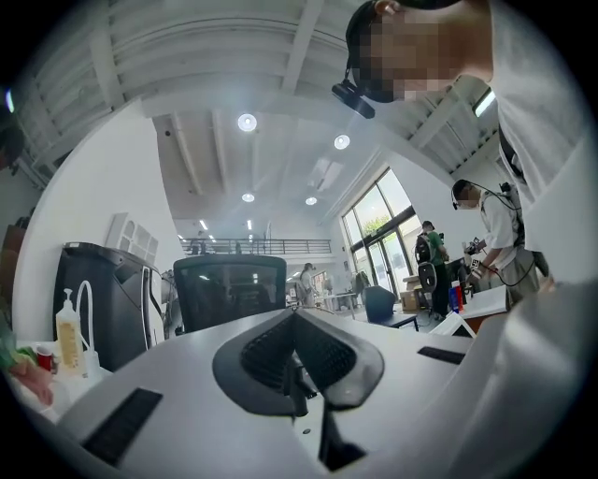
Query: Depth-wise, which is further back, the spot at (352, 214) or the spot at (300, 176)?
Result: the spot at (352, 214)
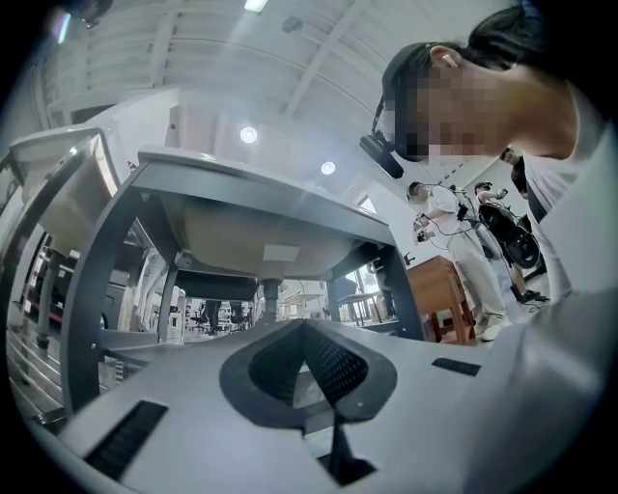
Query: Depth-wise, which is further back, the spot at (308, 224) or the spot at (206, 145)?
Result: the spot at (206, 145)
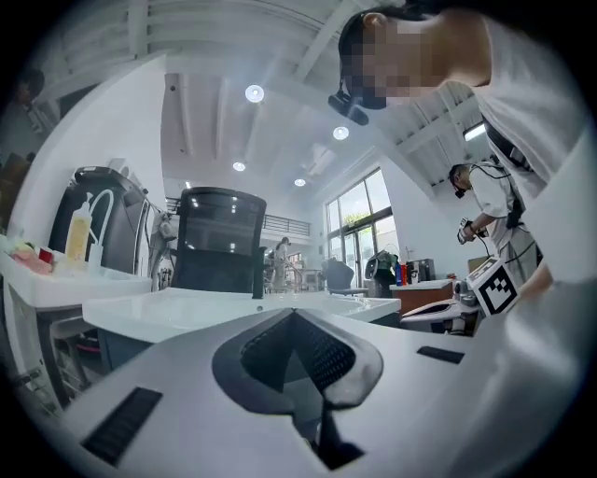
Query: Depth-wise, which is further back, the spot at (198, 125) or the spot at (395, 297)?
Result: the spot at (198, 125)
